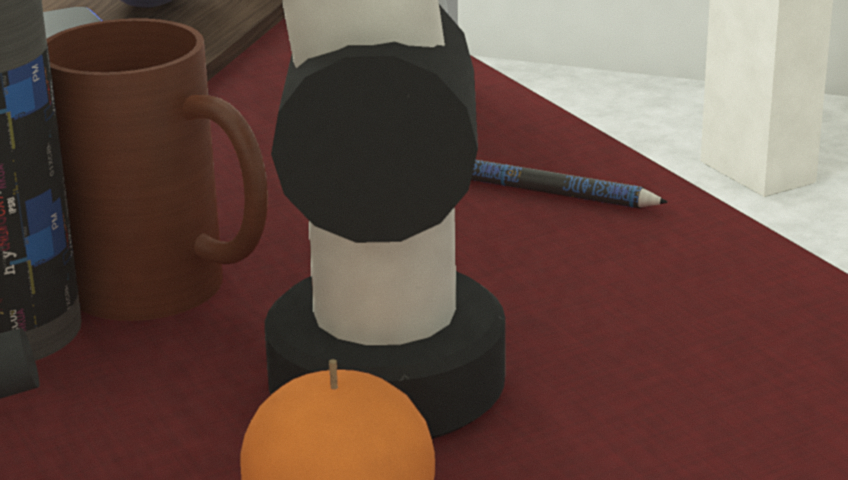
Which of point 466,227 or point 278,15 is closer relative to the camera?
point 466,227

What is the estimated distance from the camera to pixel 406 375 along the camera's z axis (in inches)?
24.84

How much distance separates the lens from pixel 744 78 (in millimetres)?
2952

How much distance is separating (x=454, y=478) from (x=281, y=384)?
0.262 ft

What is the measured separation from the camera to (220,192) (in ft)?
2.819

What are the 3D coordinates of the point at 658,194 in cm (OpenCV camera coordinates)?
(11.8, -2.3, 84.7)

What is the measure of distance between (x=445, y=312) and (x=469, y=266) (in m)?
0.126

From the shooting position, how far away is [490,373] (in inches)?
25.79

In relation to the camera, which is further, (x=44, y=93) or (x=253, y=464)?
(x=44, y=93)

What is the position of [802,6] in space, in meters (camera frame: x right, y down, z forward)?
(0.640, -0.395, 2.852)

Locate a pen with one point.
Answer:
(564, 185)

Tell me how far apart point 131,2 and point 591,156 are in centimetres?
34.9

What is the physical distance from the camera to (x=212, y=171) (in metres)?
0.744

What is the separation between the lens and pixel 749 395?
674 millimetres

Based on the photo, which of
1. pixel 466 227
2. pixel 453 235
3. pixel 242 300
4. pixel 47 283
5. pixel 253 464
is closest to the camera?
pixel 253 464

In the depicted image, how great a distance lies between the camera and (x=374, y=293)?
2.087 ft

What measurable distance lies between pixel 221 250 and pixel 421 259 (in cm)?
13.0

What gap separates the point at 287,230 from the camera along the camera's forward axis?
32.20 inches
